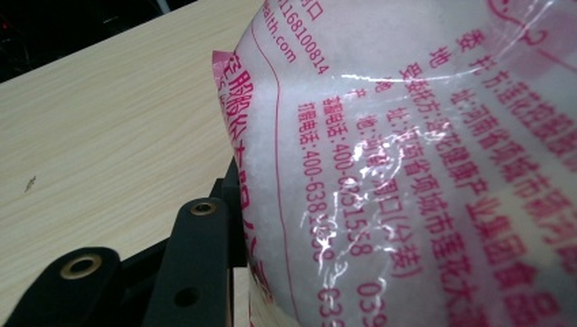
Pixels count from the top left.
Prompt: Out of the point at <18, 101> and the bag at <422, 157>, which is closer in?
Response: bag at <422, 157>

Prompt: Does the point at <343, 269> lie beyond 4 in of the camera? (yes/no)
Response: No

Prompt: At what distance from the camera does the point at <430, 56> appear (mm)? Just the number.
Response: 78

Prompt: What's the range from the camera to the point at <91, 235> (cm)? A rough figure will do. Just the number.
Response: 20

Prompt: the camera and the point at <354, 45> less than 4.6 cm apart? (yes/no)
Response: No

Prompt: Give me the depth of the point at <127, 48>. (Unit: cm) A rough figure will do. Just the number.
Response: 36

